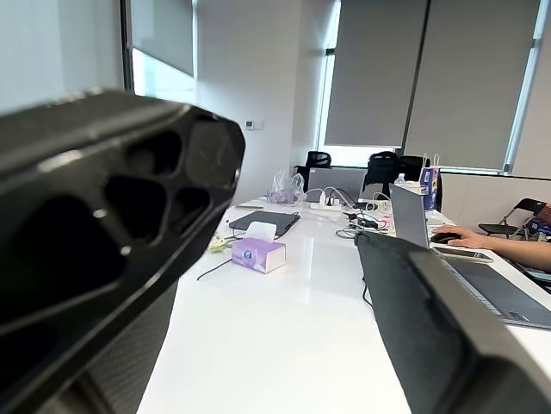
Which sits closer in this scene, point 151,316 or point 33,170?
point 33,170

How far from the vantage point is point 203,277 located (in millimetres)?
557

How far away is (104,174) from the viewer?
0.156 feet

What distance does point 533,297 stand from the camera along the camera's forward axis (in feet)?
1.715

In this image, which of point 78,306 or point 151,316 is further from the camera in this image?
point 151,316

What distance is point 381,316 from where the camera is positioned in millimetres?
84

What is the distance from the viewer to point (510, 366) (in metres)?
0.045

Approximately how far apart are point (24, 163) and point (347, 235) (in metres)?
0.969

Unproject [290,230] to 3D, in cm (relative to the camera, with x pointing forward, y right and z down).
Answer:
(96.0, 6.3, 3.0)

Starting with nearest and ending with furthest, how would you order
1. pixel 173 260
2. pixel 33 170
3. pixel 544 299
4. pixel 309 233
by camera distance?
pixel 33 170 < pixel 173 260 < pixel 544 299 < pixel 309 233

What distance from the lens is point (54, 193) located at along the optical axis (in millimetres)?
42

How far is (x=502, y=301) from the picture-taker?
502 mm

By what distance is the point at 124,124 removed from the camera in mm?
50

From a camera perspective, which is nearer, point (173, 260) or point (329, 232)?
point (173, 260)

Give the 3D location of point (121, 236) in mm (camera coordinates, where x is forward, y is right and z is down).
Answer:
(51, -30, 3)

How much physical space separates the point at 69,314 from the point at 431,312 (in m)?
0.075

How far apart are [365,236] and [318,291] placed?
0.453 metres

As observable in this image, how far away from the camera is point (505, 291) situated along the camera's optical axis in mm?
550

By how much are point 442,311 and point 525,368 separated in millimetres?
17

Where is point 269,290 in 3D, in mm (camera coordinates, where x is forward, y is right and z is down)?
(523, -7, 135)

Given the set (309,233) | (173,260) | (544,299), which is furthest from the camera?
(309,233)

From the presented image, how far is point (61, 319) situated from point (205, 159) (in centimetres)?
4.3
